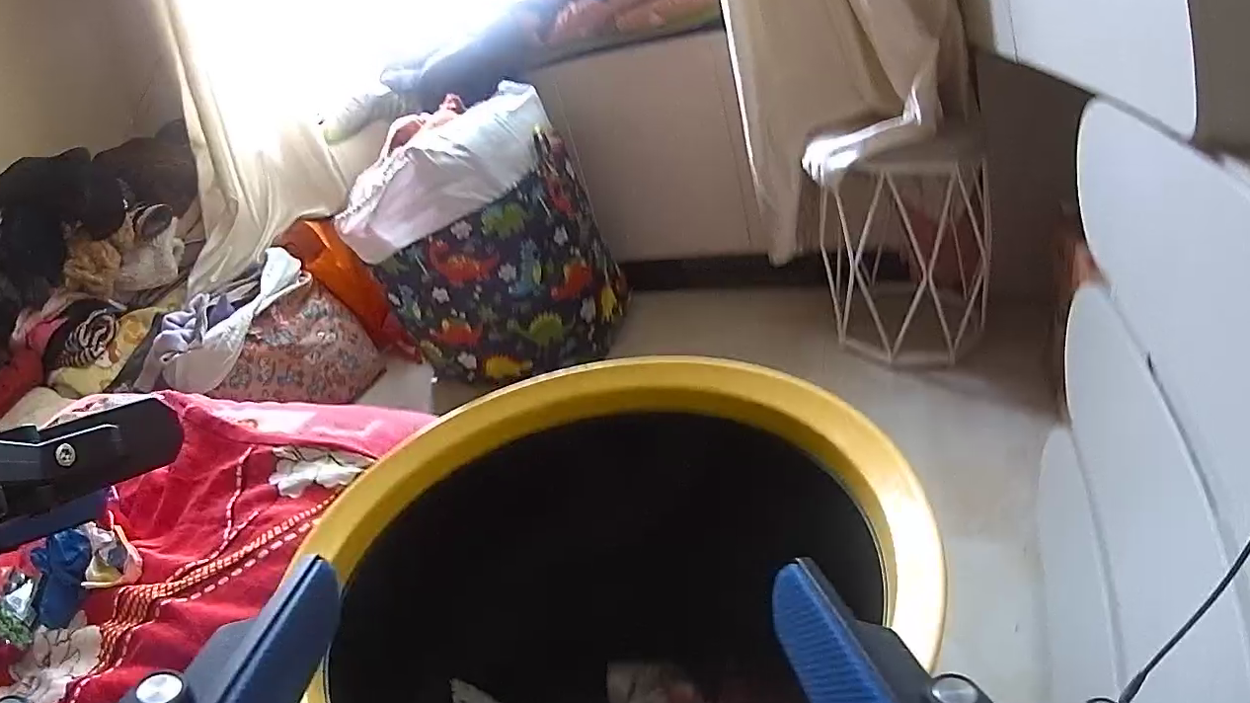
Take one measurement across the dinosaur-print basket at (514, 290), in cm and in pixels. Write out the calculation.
Physical size ≈ 49.5 cm
Opposite edges: (405, 328), (597, 229)
Size in the image = √((597 - 405)² + (328 - 229)²) = 216 px
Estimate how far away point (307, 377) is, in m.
1.467
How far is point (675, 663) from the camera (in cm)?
37.5
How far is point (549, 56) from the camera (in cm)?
128.2
